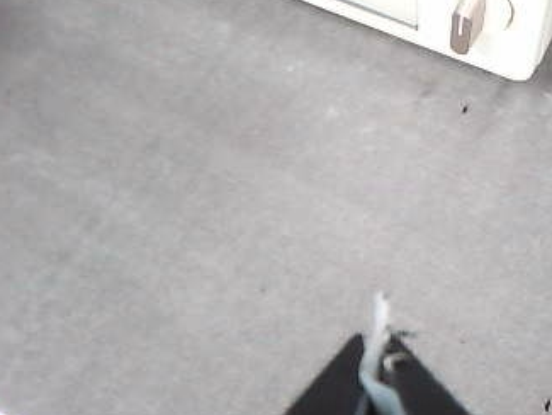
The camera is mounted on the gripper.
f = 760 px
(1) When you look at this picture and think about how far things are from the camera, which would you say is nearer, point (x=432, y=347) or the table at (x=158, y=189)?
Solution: point (x=432, y=347)
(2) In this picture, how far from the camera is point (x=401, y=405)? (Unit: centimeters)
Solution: 9.9
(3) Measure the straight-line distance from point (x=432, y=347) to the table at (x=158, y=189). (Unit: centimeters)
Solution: 17.4
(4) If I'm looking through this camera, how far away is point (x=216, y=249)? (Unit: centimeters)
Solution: 41.7
